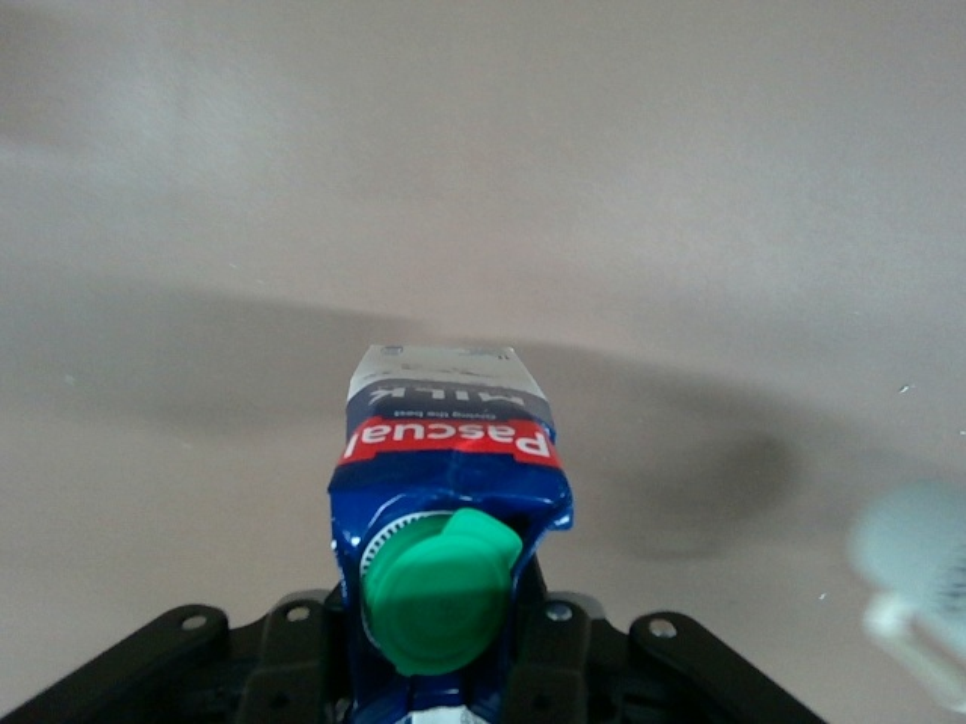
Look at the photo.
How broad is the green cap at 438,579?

Roughly 3.0 centimetres.

